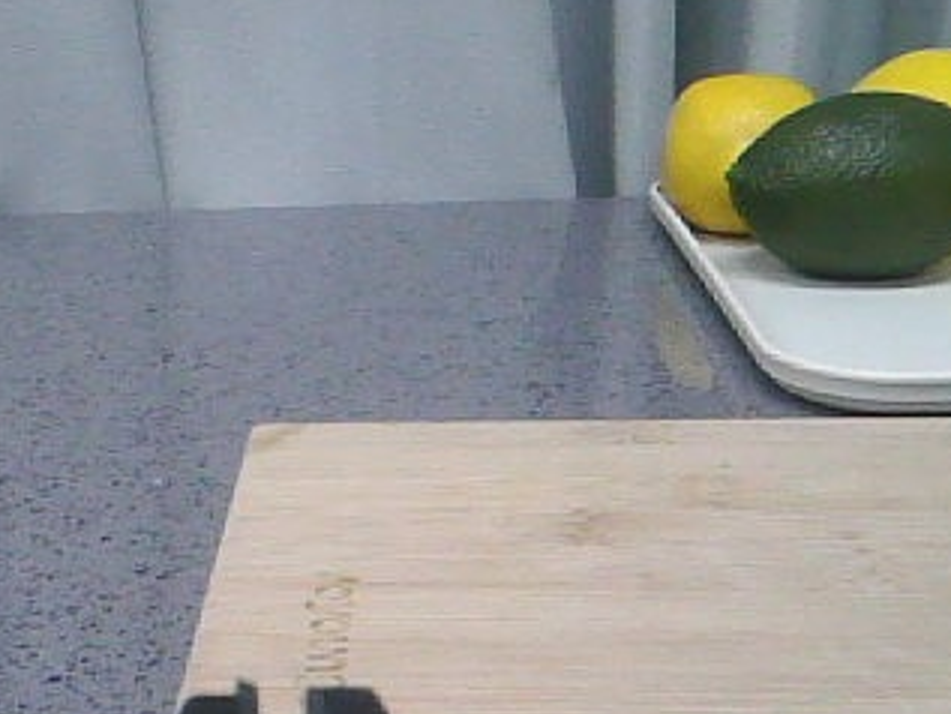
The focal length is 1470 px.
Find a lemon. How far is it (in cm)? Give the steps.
Pixel: (727, 109)
Endpoints: (686, 217), (758, 72)
Apparent span = sqrt((758 - 686)^2 + (217 - 72)^2) = 162 px
Actual span: about 6.2 cm
Distance from the camera = focal length * actual span / apparent span = 1470 * 6.2 / 162 = 56.3 cm
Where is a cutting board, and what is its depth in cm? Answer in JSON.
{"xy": [838, 709], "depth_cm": 25.4}
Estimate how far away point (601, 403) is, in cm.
43.6
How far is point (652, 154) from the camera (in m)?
0.677
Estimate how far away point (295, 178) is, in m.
0.682
